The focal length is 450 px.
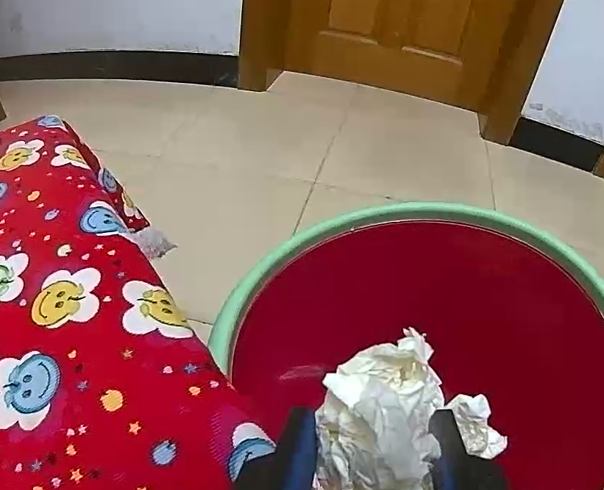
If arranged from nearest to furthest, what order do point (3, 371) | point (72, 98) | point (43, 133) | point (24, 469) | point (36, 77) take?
point (24, 469) < point (3, 371) < point (43, 133) < point (72, 98) < point (36, 77)

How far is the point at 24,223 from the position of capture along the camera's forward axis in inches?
9.01

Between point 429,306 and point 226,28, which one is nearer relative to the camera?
point 429,306

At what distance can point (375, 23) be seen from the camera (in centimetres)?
149.7

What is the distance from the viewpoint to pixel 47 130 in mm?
305

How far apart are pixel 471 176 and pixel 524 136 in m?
0.331

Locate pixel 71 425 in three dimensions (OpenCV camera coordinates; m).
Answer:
(-0.090, 0.064, 0.146)

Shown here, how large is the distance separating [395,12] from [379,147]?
553mm

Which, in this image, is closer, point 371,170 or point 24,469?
point 24,469

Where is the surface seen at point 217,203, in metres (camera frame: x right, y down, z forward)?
(-0.214, -0.108, 1.129)

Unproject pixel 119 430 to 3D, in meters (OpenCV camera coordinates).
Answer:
(-0.070, 0.065, 0.147)

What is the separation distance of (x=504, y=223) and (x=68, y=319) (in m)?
0.259

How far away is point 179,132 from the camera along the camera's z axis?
4.488ft

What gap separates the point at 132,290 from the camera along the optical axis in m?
0.196

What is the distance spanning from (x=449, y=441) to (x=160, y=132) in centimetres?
142.1

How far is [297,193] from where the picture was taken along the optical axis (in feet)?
3.833

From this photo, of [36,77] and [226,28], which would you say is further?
[36,77]

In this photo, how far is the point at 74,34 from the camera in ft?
5.081

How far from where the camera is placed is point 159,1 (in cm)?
141.8

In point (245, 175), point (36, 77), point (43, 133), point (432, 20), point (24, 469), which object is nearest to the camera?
point (24, 469)

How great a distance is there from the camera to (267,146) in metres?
1.325

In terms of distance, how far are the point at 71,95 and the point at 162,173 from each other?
76.0 centimetres

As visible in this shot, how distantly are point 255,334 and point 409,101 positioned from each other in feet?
5.039
